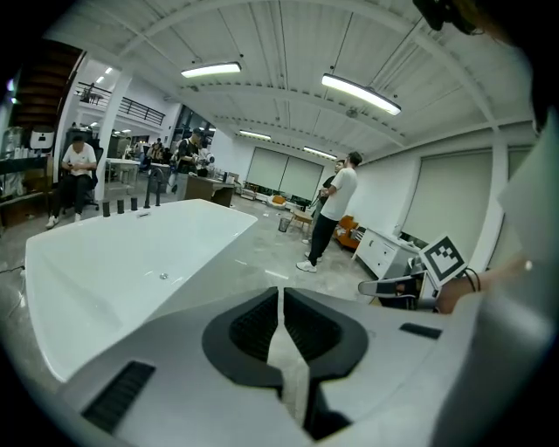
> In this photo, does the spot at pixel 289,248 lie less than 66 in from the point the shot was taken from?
Nope
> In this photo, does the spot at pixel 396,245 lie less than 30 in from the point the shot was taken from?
Nope
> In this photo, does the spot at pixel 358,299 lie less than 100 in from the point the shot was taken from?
Yep
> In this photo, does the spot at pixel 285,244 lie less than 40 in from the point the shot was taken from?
Nope
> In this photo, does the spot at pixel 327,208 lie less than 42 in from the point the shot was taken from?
Nope
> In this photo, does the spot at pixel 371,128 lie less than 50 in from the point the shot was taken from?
Nope
